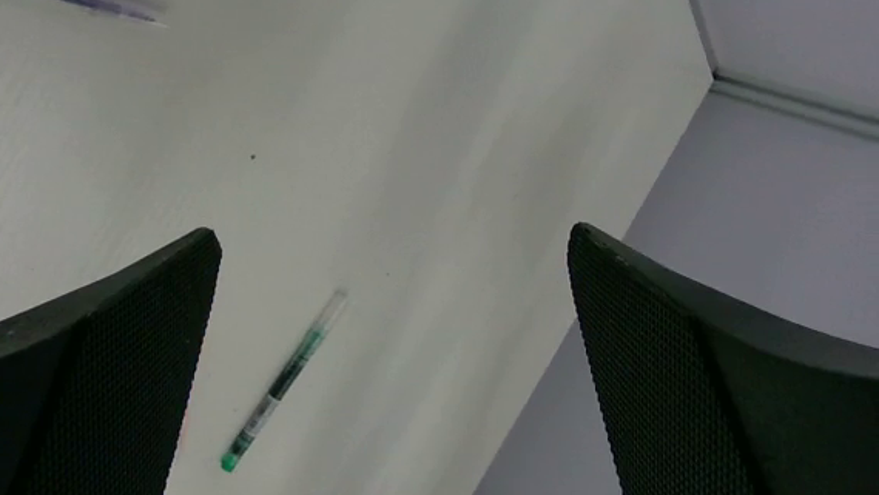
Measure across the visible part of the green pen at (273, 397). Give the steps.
True size ≈ 14.6 cm
Endpoints: (224, 470), (344, 292)
Size in the image = sqrt((344 - 224)^2 + (470 - 292)^2) = 215 px
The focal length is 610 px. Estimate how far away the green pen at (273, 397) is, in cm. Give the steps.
Depth = focal length * true size / size in the image = 610 * 14.6 / 215 = 41.4 cm
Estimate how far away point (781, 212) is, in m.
0.737
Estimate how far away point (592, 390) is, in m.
0.775
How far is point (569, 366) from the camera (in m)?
0.799
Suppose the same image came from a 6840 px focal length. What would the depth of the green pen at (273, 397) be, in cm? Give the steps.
Depth = focal length * true size / size in the image = 6840 * 14.6 / 215 = 464.5 cm
